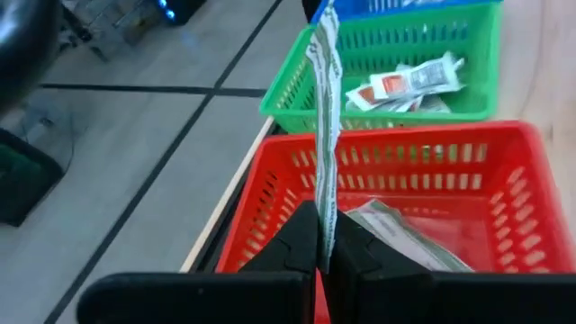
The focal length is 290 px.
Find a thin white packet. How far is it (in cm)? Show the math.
Position in the image: (428, 79)
Edges: (374, 93), (455, 70)
Apparent size = √((455 - 374)² + (93 - 70)²) = 84 px
Physical size ≈ 6.1 cm
Depth = focal length × physical size / apparent size = 290 × 6.1 / 84 = 21.1 cm
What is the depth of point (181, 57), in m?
2.588
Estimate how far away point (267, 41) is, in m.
2.157
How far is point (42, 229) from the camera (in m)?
1.862
